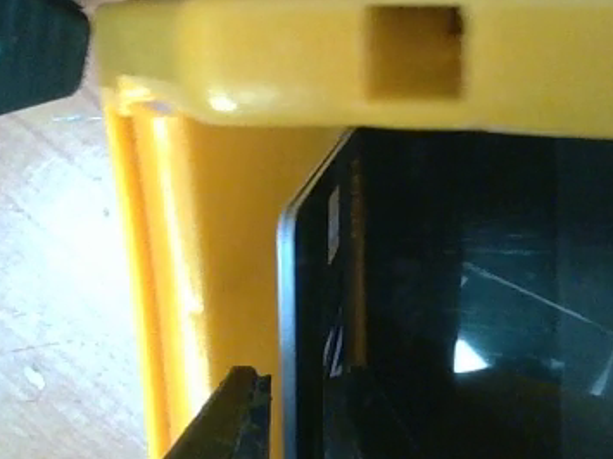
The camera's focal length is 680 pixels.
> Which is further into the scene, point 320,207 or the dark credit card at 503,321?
The dark credit card at 503,321.
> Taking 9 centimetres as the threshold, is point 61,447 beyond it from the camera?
Yes.
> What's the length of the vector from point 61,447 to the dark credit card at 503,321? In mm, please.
About 125 millimetres.
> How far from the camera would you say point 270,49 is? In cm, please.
About 4.8 centimetres.
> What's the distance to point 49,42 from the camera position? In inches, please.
About 4.0 inches.
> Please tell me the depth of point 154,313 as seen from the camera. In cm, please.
About 11.4 centimetres.
